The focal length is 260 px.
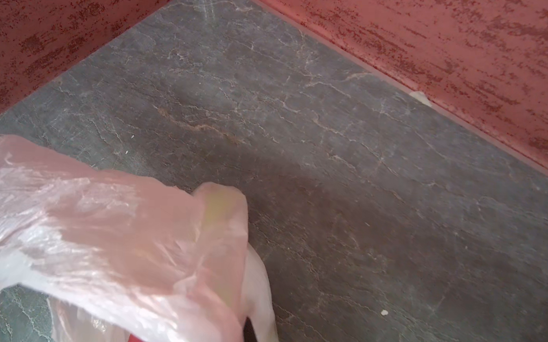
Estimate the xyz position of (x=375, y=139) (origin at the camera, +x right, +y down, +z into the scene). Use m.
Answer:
(0.147, -0.043, 0.430)

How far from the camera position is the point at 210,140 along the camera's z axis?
41.9 centimetres

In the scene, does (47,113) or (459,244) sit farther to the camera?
(47,113)

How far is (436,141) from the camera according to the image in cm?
43.1

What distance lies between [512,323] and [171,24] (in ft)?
2.255

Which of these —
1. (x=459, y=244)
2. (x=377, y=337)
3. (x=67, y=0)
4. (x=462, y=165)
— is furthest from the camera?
(x=67, y=0)

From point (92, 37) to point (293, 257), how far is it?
0.615m

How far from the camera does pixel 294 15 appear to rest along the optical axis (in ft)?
1.838

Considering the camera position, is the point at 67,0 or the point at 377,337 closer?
the point at 377,337

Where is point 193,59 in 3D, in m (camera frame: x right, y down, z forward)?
(-0.159, -0.201, 0.501)

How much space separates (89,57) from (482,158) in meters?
0.701

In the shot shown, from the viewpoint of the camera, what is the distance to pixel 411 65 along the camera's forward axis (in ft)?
1.552

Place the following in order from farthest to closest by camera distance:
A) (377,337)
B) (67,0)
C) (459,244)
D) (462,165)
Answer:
(67,0) > (462,165) > (459,244) > (377,337)

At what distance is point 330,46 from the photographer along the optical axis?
520 mm

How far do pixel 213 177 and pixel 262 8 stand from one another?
379 mm

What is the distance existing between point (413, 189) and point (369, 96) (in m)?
0.158

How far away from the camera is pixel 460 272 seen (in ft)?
1.139

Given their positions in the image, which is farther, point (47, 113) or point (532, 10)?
point (47, 113)

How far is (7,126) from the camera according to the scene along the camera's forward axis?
16.52 inches

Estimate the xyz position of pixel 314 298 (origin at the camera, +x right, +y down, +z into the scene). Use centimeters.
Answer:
(4.6, 14.3, 32.3)

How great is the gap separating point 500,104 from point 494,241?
180 mm

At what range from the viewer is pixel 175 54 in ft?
1.662

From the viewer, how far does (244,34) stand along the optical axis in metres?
0.534
